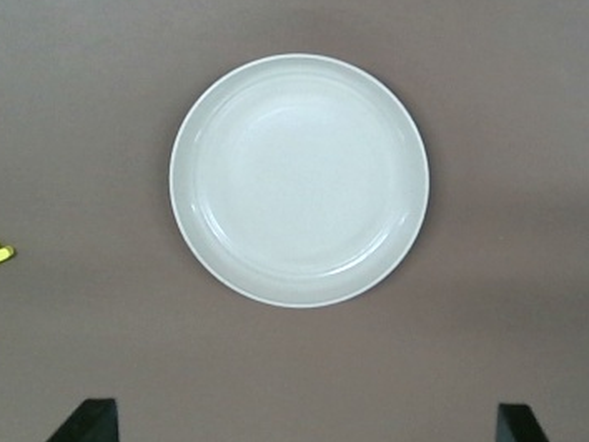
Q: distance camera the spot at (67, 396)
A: Maybe 580 millimetres.
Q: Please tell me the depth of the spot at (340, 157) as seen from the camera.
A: Depth: 503 millimetres.
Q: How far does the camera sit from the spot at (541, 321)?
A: Maybe 526 millimetres.
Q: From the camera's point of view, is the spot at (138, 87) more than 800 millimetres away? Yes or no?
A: No
